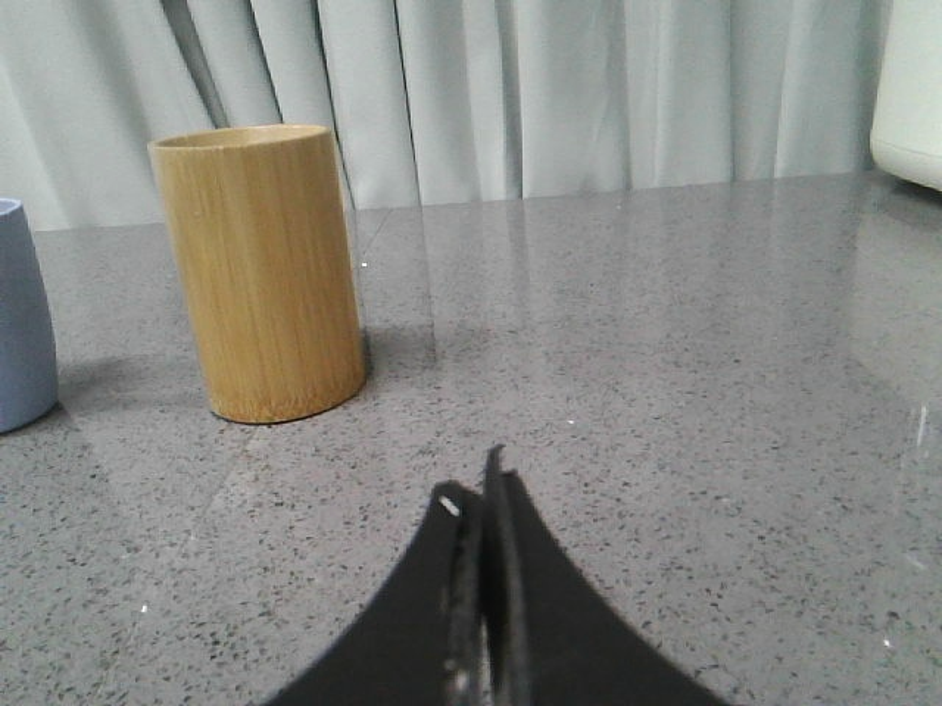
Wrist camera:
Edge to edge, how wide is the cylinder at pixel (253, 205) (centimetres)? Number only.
7.6
